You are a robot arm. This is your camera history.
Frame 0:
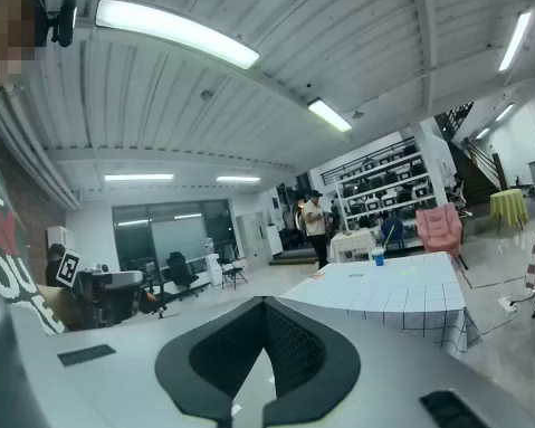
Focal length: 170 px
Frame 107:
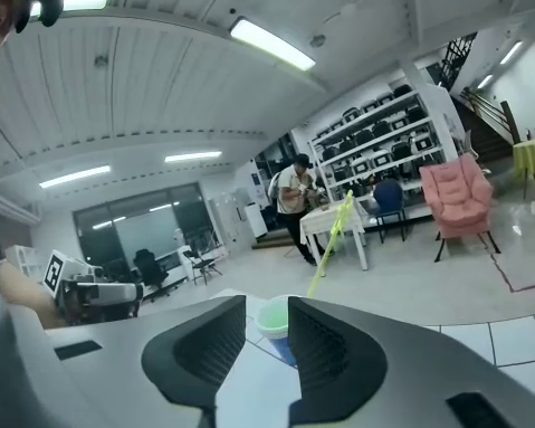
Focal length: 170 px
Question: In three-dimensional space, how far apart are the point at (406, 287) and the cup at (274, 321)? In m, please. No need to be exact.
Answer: 1.5

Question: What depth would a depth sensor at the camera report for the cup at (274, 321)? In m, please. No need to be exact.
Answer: 0.2

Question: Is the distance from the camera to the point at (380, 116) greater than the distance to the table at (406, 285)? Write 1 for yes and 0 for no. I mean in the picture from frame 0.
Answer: 1

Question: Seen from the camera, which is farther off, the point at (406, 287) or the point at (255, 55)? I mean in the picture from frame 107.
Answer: point at (255, 55)

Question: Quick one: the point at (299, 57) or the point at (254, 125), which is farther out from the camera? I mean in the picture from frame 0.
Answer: point at (254, 125)

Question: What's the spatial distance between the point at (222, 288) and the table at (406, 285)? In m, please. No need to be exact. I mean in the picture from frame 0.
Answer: 4.0

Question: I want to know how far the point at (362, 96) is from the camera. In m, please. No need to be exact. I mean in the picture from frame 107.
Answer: 5.1

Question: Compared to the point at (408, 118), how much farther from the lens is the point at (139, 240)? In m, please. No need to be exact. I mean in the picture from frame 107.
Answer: 1.8

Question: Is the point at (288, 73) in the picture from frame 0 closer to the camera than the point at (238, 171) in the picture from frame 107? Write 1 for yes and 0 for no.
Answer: 1

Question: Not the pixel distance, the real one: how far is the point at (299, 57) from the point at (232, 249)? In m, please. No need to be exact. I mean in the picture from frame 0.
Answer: 5.1

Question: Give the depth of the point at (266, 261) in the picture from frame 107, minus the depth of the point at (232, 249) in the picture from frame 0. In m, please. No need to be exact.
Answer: -2.1

